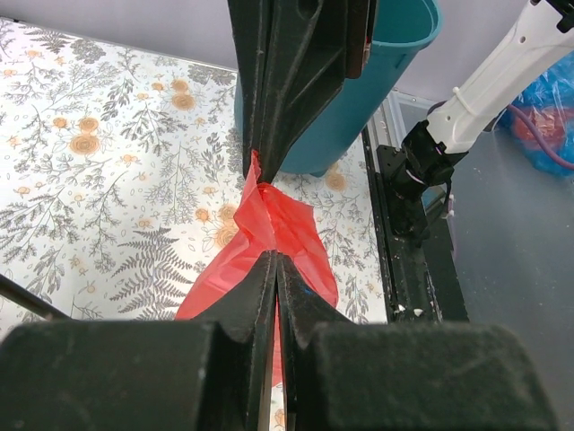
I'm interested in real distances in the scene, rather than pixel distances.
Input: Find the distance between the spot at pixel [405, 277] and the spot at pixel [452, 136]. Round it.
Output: ~22cm
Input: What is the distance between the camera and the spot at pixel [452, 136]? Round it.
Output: Close to 49cm.
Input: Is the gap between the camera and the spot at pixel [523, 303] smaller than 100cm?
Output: Yes.
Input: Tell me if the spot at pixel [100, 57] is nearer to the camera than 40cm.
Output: No.
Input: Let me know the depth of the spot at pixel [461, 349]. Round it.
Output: Somewhere near 3cm.
